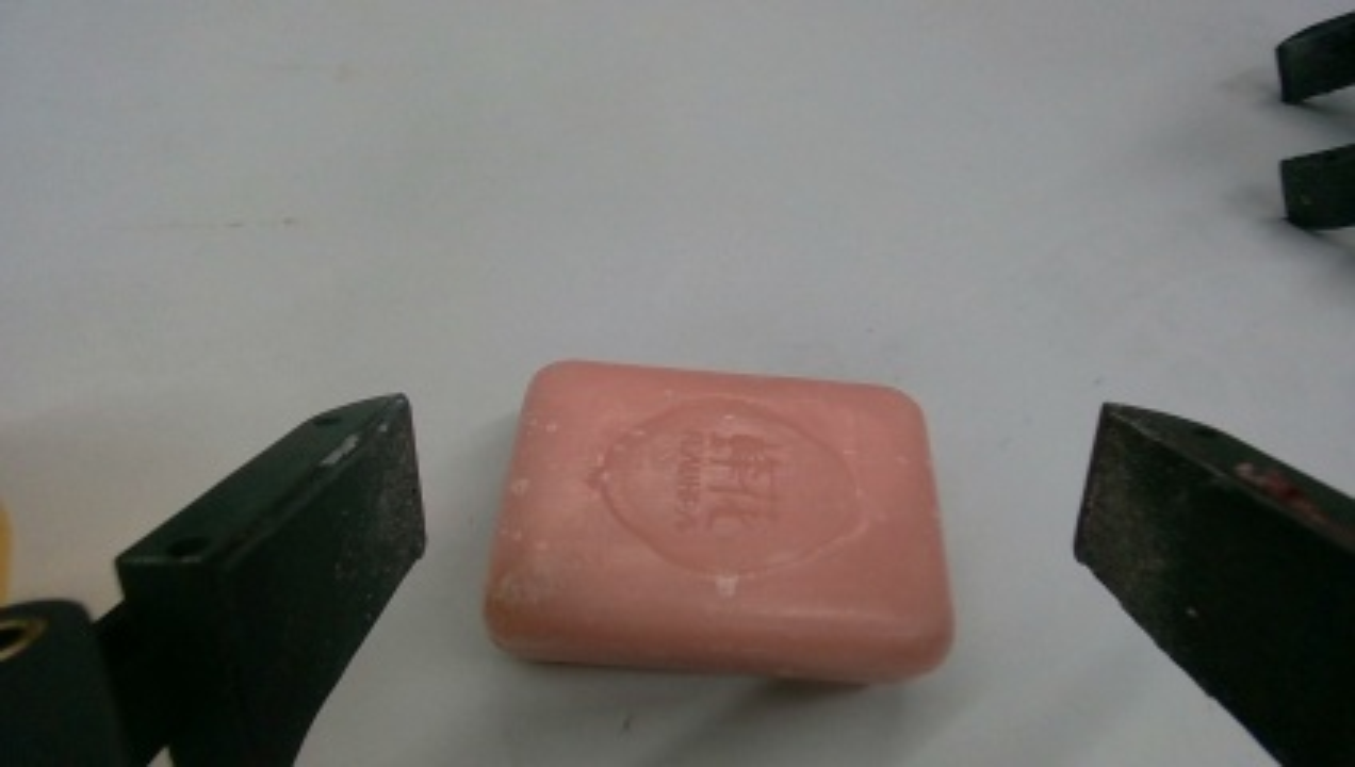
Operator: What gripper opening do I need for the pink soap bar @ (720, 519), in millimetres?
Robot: about 51 mm
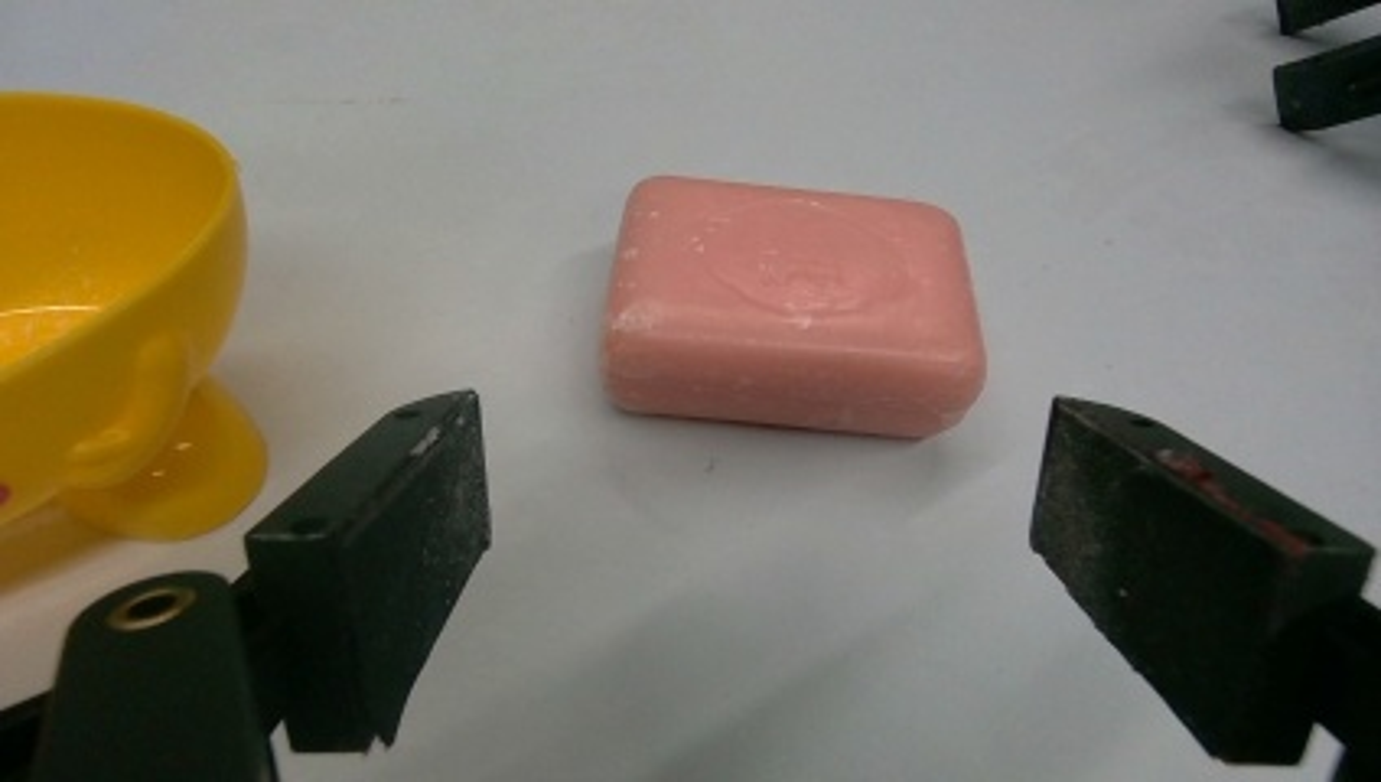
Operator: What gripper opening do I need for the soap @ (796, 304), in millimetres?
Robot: about 73 mm
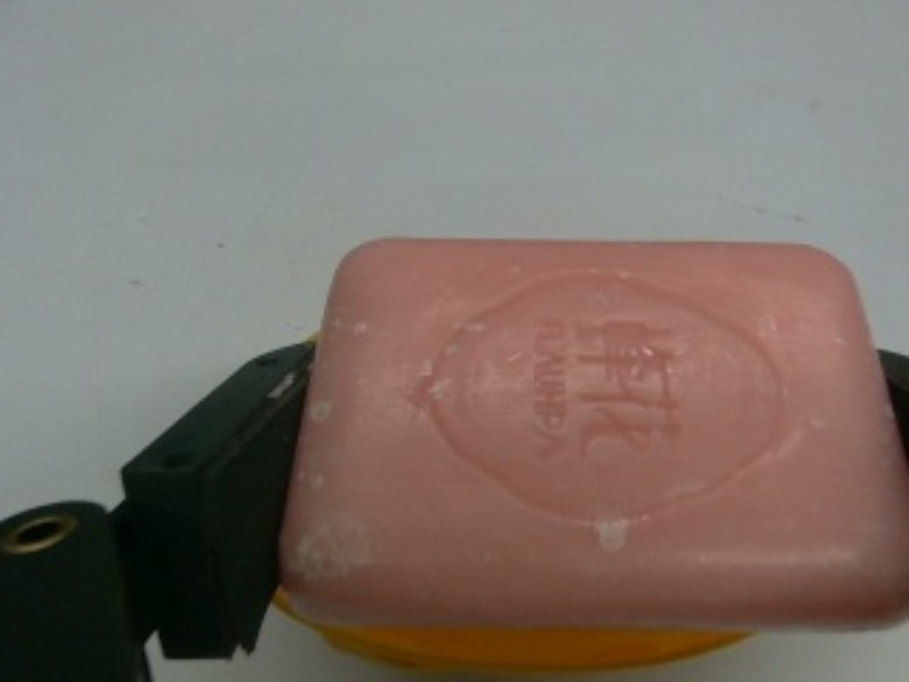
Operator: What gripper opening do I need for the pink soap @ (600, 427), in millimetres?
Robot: about 44 mm
